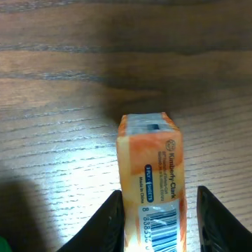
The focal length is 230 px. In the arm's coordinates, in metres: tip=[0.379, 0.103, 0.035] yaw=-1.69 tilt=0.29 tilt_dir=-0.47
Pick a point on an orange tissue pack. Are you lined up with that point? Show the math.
Orange tissue pack: pixel (151, 161)
Spot straight below the gripper: (154, 208)
Error right in the image ≈ -0.002 m
Error up in the image ≈ 0.024 m
Image right, in the arm's axes = (cos(yaw), sin(yaw)) = (cos(-1.69), sin(-1.69)) = (-0.119, -0.993)
Image up, in the arm's axes = (-sin(yaw), cos(yaw)) = (0.993, -0.119)
Move = error right · image right + error up · image up = -0.002 · (-0.119, -0.993) + 0.024 · (0.993, -0.119) = (0.024, -0.001) m
Target = tip + move = (0.379, 0.103) + (0.024, -0.001) = (0.403, 0.102) m
Length of the move = √(0.024² + (-0.001)²) = 0.024 m
Lined up (within 0.02 m)? 0.024 ≥ 0.02, so no
